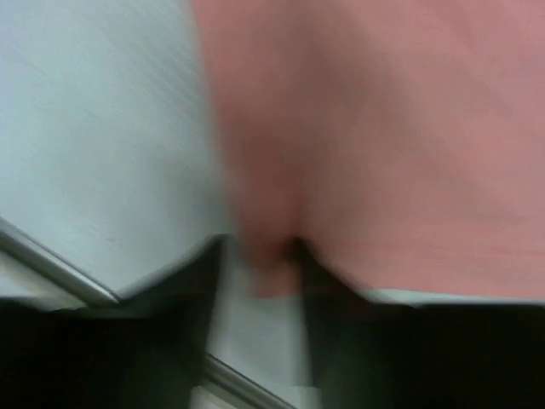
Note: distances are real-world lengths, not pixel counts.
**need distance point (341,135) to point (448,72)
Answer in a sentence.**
I get 3.9 cm.

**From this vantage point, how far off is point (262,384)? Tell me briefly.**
Maybe 22.0 cm.

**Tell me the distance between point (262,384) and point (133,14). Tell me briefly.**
Best guess: 21.6 cm.

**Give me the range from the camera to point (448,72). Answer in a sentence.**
Its depth is about 10.4 cm.

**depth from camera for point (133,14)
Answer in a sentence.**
I'd estimate 11.3 cm.

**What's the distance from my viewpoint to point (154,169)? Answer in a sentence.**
I'd estimate 14.6 cm.

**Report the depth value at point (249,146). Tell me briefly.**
Roughly 13.0 cm.

